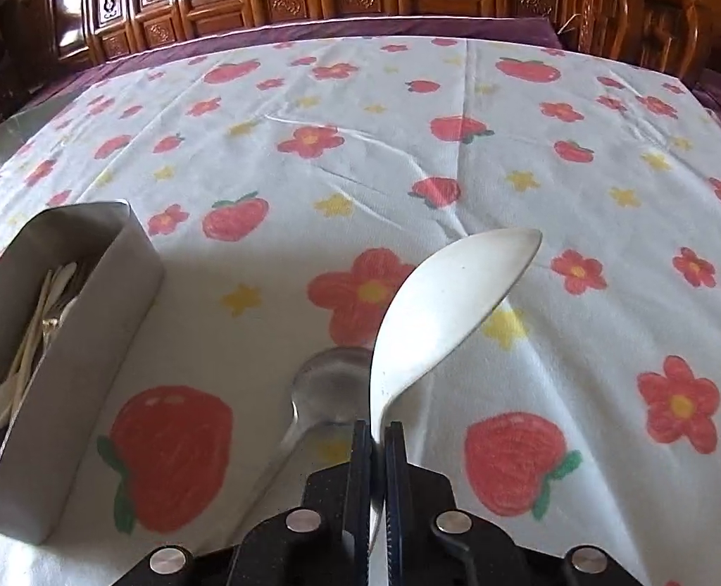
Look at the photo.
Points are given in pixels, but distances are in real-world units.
point-to-point distance the spot at pixel 553,378–the spot at pixel 60,442:
0.25 m
the spot at pixel 467,568/the spot at pixel 60,442 closer to camera:
the spot at pixel 467,568
distance camera to the spot at pixel 199,168:
0.35 m
the spot at pixel 392,431 → the spot at pixel 467,568 length:
0.05 m
the spot at pixel 199,168 / the spot at pixel 350,493 distance:
0.34 m
